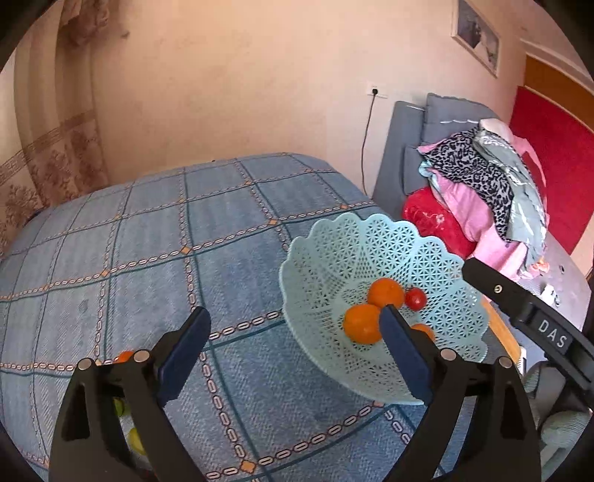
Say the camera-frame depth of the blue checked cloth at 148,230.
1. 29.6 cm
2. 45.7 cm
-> 1
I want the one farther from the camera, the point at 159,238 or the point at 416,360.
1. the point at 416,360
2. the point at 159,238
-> 2
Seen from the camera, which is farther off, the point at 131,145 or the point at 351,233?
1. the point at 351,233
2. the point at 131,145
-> 2
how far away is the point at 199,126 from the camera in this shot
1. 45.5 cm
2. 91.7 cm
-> 2
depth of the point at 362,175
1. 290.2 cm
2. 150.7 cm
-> 2
